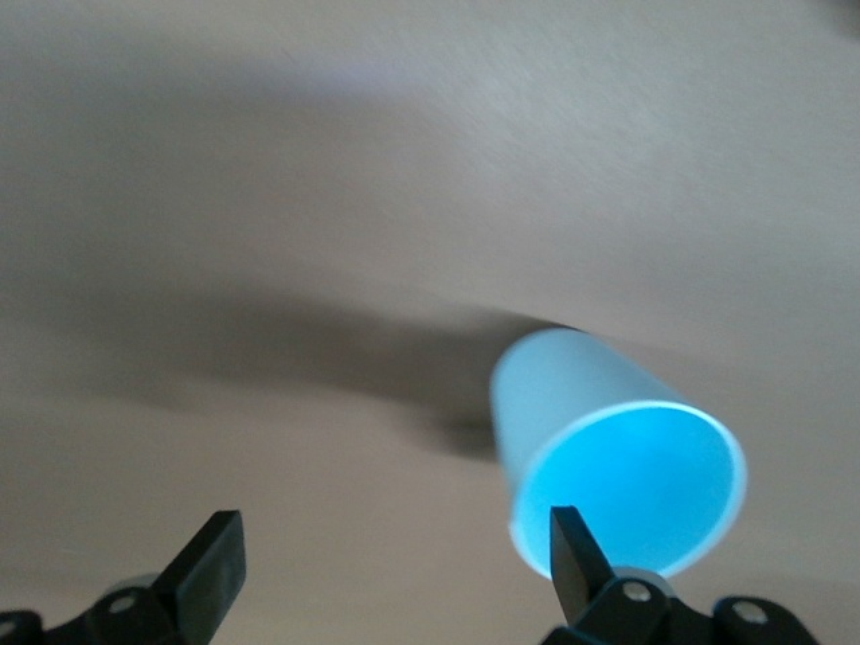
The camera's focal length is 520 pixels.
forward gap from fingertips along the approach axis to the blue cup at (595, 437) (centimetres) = 5.5
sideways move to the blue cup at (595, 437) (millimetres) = 80 to the right
